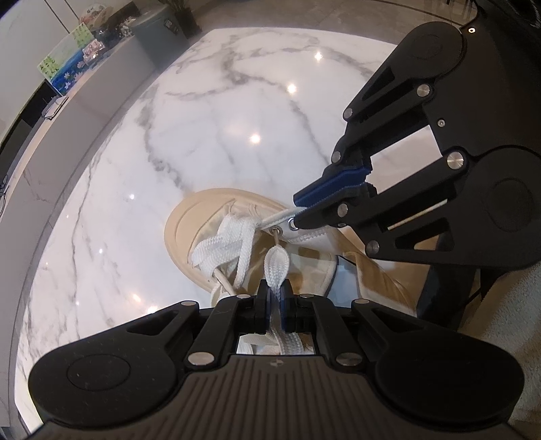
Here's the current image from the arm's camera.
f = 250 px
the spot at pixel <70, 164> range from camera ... 40.3 inches
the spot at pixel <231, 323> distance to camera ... 3.5 inches
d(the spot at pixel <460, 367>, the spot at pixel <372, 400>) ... 1.0 inches
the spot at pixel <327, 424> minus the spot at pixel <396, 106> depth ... -2.6 inches
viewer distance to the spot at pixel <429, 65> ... 3.3 inches
